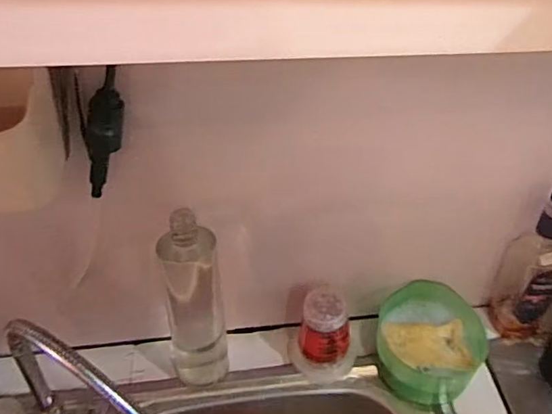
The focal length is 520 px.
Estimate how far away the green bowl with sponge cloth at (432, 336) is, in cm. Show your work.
Endpoints: (432, 280), (432, 408)
True size ≈ 18.7 cm
Size in the image = 408 - 280 = 128 px
Depth = focal length * true size / size in the image = 520 * 18.7 / 128 = 76.0 cm
